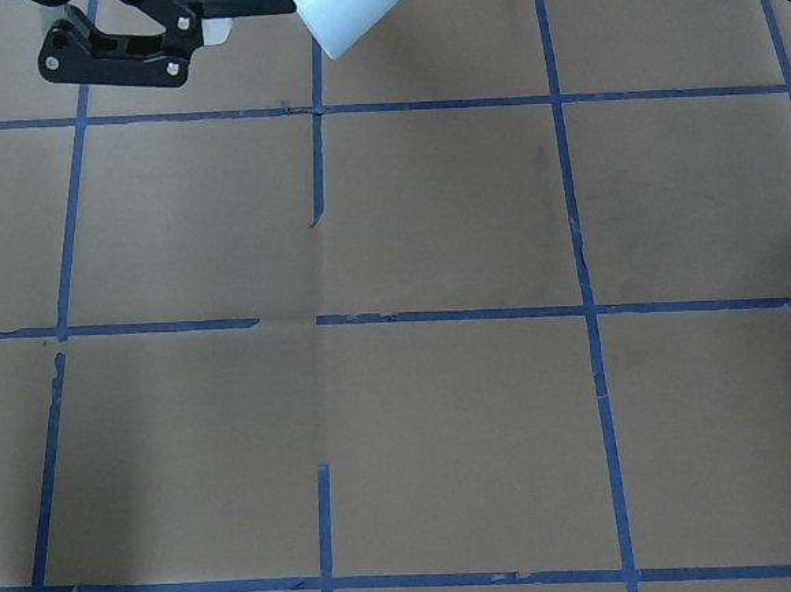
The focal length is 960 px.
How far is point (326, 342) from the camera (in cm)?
87.2
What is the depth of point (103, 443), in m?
0.845
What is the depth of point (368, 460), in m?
0.827
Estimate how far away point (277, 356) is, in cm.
87.0
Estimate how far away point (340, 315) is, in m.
0.884
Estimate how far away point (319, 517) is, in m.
0.806
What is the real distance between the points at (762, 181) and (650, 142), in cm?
11.0
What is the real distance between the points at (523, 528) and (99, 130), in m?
0.575
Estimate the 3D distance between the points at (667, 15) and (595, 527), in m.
0.554
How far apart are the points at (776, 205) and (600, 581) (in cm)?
40.6
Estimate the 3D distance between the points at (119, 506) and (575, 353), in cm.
42.5
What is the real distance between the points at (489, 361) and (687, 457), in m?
0.184
